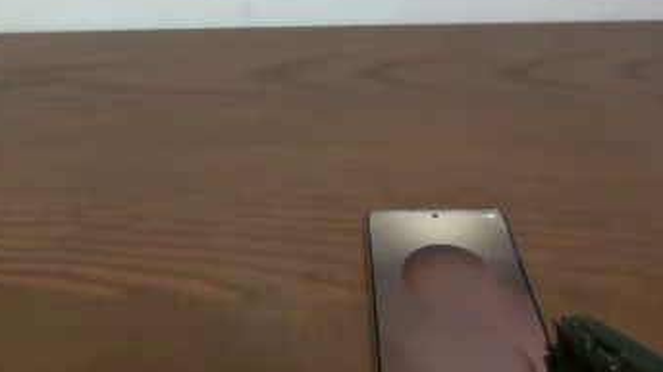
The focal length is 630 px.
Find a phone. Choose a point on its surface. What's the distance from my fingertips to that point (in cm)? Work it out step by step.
Where the fingertips would meet: pixel (233, 355), depth ≈ 9.5 cm
Phone: pixel (455, 313), depth ≈ 30.1 cm
Ahead = object depth − fingertip depth = 30.1 − 9.5 = 20.6 cm
Right of the fingertips ≈ 10.5 cm
Down from the fingertips ≈ 5.3 cm
Total distance = √(ahead² + right² + down²) = √(20.6² + 10.5² + 5.3²) = 23.7 cm
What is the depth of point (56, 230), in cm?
37.2
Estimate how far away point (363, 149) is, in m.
0.427
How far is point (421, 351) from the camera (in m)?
0.286
